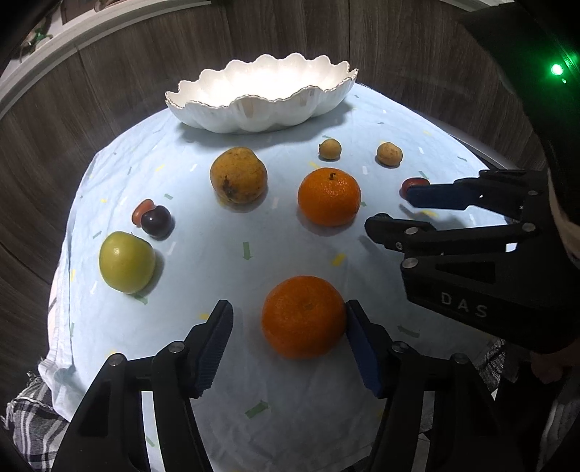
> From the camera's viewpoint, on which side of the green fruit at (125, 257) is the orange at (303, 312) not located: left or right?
Left.
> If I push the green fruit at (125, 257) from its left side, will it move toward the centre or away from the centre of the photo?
Toward the centre.
